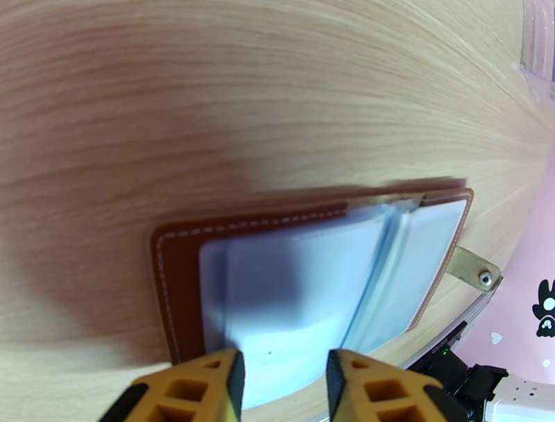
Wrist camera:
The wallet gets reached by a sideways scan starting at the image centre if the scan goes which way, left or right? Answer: left
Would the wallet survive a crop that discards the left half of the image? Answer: no
